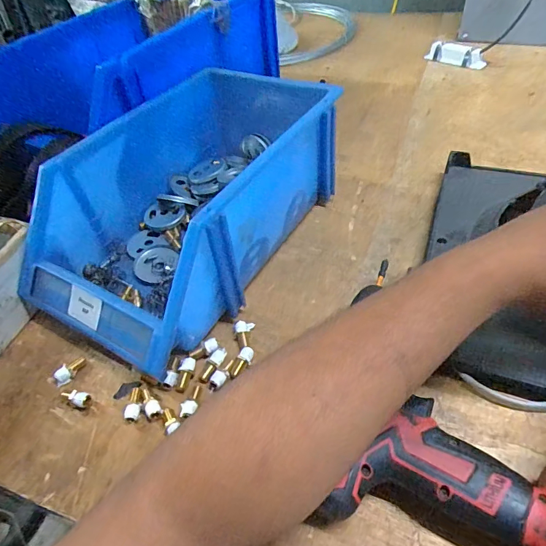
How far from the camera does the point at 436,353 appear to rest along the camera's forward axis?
0.23 metres

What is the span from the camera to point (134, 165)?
1.456 ft

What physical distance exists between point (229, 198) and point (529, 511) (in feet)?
0.91

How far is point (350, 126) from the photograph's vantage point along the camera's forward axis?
63.8 centimetres

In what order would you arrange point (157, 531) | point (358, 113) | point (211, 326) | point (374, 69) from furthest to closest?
point (374, 69)
point (358, 113)
point (211, 326)
point (157, 531)

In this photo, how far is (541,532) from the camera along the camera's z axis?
0.709ft

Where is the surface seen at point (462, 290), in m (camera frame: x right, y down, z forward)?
(0.108, 0.010, 0.227)

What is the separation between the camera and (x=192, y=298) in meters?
0.32

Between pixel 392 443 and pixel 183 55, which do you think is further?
pixel 183 55

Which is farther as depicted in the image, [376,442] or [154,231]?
[154,231]

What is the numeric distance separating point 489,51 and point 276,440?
87.4 cm

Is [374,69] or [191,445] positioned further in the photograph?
[374,69]

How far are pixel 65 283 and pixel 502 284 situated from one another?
343 mm

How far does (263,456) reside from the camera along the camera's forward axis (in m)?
0.21

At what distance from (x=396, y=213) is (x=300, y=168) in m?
0.14

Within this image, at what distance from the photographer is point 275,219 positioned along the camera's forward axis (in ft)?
1.33

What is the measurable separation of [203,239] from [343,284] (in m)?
0.17

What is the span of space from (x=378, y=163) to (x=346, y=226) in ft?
0.46

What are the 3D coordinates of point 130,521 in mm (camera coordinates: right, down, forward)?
(-70, 123, 197)

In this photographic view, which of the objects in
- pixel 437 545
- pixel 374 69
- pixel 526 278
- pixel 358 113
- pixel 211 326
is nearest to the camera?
pixel 526 278

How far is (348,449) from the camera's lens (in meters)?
0.22

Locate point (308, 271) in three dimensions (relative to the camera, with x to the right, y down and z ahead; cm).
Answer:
(3.8, -0.2, 42.6)

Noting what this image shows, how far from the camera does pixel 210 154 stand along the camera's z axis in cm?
52.3
